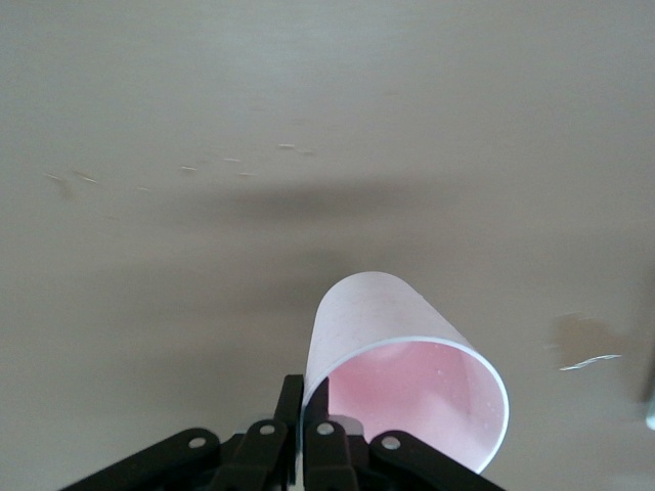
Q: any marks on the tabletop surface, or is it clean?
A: It has several small scuffs and scratches, plus a brownish patch on the right.
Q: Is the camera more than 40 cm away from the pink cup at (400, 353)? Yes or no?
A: No
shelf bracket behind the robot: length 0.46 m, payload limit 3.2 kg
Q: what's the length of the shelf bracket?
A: The shelf bracket is 0.46 m long.
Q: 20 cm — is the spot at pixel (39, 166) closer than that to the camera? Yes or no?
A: No
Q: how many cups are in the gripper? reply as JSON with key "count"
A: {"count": 1}
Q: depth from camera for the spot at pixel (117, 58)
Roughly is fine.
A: 30 cm
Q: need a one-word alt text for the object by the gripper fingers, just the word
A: Cup
